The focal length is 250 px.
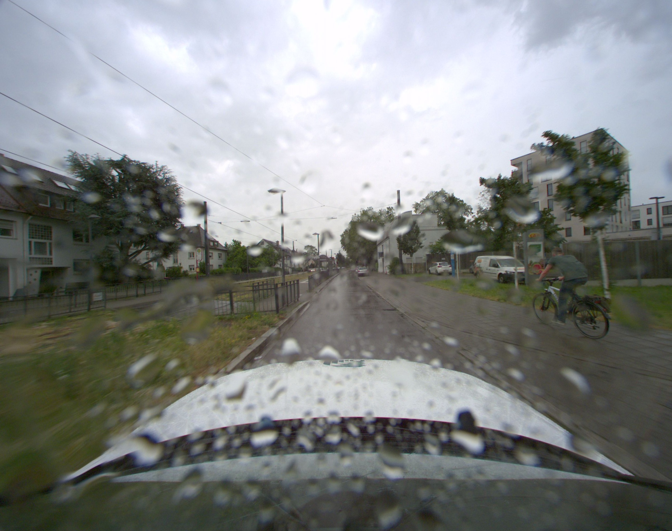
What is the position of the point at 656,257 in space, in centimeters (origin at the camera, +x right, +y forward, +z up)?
(1748, 1391, 34)

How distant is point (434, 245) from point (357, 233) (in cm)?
3307

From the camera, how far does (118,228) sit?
2196 cm

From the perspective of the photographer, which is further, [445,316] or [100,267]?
[100,267]

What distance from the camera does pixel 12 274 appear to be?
62.1ft

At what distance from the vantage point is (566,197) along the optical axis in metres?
7.19

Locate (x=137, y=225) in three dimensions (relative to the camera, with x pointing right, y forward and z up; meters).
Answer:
(-18.00, 22.28, 3.40)

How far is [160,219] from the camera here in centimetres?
2773

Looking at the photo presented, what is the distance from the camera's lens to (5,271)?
62.6 ft

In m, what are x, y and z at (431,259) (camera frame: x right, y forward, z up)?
(11.55, 31.99, 0.56)

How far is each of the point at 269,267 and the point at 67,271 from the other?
41062mm

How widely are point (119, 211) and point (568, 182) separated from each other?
101 ft

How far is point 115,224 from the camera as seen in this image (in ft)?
70.0

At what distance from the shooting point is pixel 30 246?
19.9 m

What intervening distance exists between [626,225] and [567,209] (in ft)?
198

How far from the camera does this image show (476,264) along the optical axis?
1916cm

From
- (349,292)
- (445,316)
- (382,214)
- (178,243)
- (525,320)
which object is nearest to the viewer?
(525,320)

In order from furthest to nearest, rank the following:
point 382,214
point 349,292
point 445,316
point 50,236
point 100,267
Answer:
1. point 382,214
2. point 100,267
3. point 50,236
4. point 349,292
5. point 445,316

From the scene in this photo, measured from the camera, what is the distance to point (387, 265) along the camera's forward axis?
40.7 m

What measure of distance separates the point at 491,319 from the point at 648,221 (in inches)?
3880

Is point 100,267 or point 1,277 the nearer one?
point 1,277

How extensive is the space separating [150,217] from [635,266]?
114 feet
